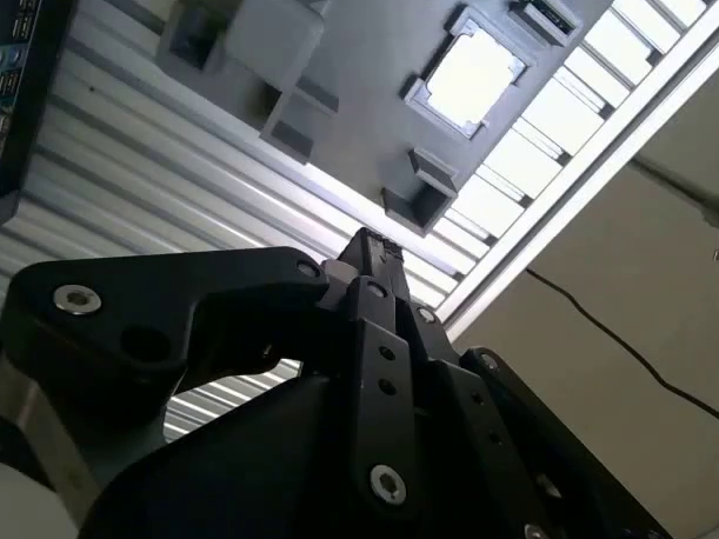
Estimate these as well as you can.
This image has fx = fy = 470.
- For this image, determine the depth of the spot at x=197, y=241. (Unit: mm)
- Somewhere near 364 millimeters.
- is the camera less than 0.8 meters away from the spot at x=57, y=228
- yes
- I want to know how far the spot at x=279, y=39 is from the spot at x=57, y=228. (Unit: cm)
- Roughly 28.6 centimeters in a straight line.
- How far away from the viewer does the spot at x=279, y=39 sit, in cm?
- I'd say 16.2 centimeters.
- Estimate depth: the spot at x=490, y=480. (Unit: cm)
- Its depth is about 7.0 centimeters.
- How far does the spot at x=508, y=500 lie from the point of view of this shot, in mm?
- Roughly 68 millimeters.
